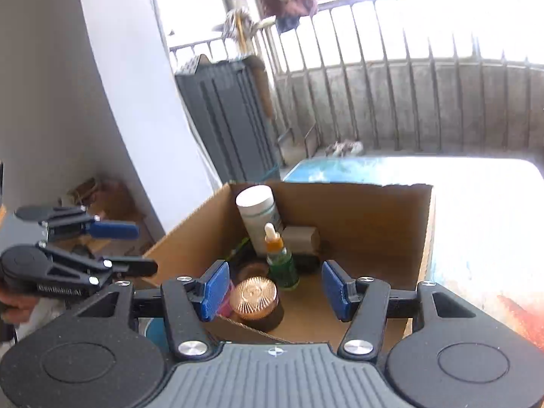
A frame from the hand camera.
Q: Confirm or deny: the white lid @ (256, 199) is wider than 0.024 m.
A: Yep
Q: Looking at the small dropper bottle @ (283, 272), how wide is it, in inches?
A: 1.3 in
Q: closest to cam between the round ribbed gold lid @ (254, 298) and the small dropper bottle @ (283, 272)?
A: The round ribbed gold lid
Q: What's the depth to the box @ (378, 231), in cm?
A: 38.0 cm
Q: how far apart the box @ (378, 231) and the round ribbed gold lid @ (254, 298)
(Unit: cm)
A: 19.2 cm
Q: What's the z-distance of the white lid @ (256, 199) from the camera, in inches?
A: 15.7 in
